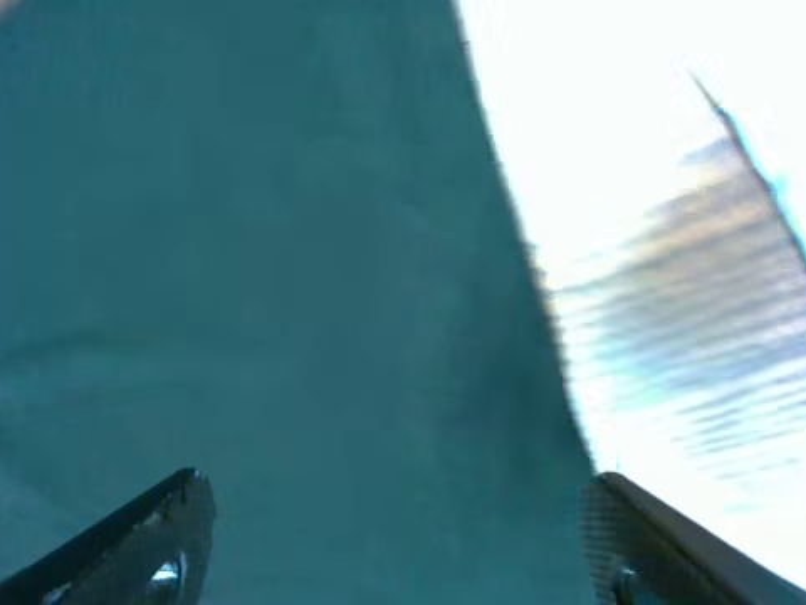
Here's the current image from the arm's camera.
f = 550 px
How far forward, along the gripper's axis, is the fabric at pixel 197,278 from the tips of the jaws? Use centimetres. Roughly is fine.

17

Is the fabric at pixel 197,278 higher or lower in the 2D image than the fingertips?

higher

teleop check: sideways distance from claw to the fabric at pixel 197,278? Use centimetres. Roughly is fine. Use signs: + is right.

-10

